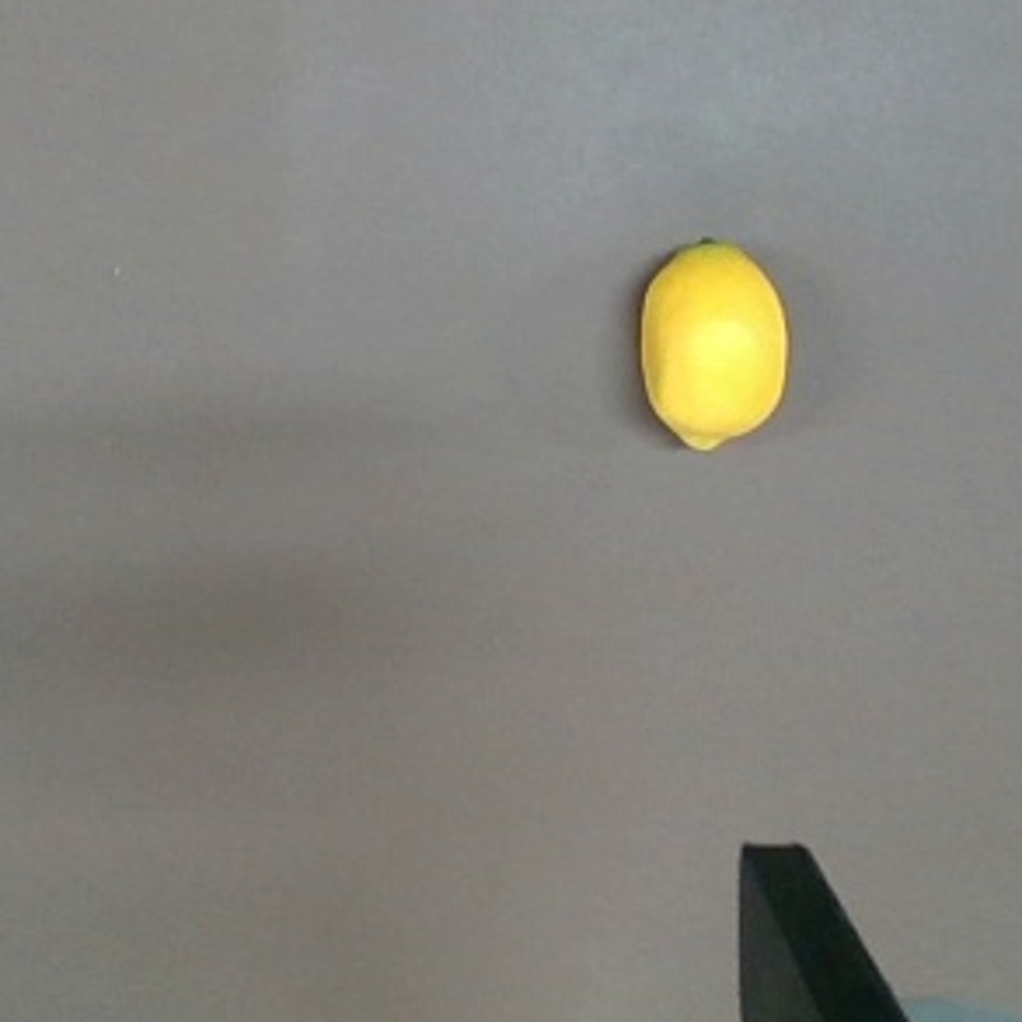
Query: Which half, bottom or top, does the lemon occupy after the frame is given a three-quarter turn clockwise?
Result: top
Query: If the lemon were shoved to the right across the picture, would it head toward the middle or the edge?
Result: the edge
